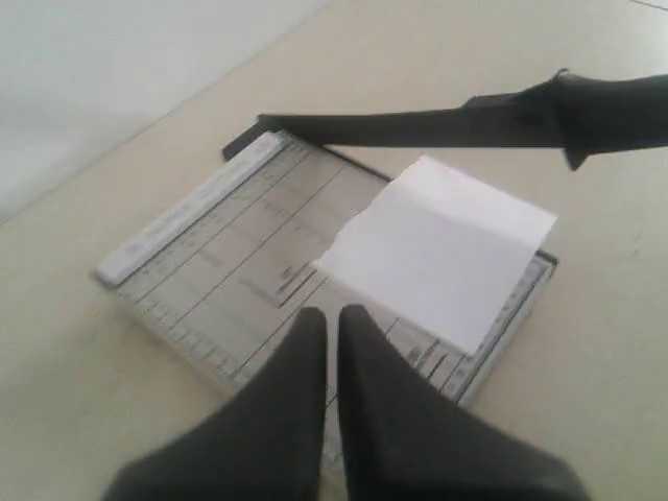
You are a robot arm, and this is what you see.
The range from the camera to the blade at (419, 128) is 298 millimeters.
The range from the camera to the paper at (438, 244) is 319 millimeters.
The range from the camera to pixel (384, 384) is 82 millimeters.
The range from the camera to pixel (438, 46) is 523 millimeters.
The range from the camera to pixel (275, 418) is 70 millimeters.
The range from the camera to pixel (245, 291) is 309 millimeters.
